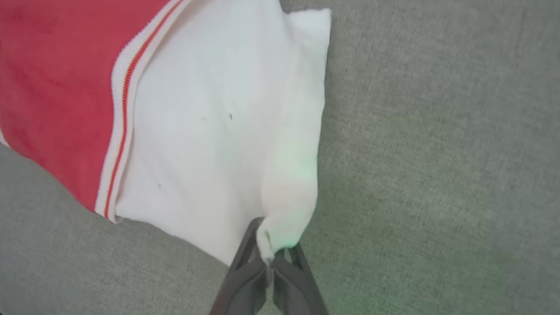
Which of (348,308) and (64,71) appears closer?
(348,308)

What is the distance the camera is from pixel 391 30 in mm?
158

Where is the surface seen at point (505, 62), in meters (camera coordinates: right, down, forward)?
(0.114, -0.048, 0.151)

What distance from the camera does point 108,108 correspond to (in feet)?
0.514

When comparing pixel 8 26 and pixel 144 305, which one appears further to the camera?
pixel 8 26

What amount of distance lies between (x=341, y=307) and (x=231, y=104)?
11.3cm

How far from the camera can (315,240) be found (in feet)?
0.469

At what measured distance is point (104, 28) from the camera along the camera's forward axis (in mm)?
163

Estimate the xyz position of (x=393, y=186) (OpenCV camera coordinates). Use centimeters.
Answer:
(5.6, 1.5, 14.4)

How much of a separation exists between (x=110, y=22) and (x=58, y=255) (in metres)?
0.139

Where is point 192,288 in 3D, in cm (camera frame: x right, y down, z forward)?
(-4.6, 6.8, 14.4)

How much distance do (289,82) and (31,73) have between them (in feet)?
0.516

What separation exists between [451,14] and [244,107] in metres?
0.120

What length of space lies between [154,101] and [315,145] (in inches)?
3.48

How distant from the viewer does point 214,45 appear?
152 millimetres

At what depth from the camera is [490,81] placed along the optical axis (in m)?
0.149

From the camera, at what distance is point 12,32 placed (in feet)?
0.568

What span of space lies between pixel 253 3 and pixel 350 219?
0.119 m

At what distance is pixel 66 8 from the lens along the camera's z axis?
16.9 centimetres

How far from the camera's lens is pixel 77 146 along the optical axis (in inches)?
6.21

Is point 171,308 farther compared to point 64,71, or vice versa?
point 64,71
